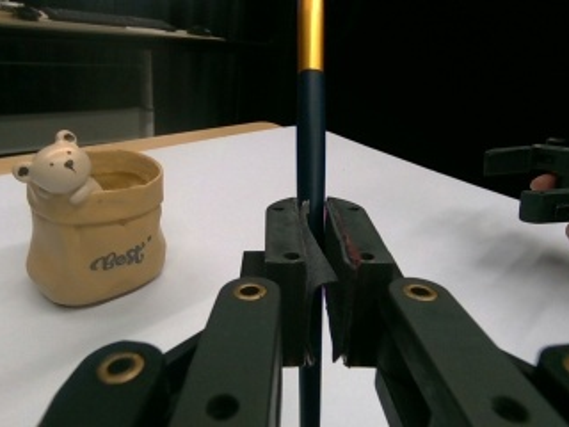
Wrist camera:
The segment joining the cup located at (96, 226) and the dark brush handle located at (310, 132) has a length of one hundred sixty-six millimetres.
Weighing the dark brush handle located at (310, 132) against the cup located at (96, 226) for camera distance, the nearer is the dark brush handle.
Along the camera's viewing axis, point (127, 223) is two hundred twenty-four millimetres out.
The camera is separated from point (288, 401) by two hundred millimetres.
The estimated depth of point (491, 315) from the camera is two hundred eighty-nine millimetres.
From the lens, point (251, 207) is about three hundred eighty-eight millimetres away.
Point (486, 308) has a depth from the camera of two hundred ninety-five millimetres.
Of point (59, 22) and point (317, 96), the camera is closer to point (317, 96).
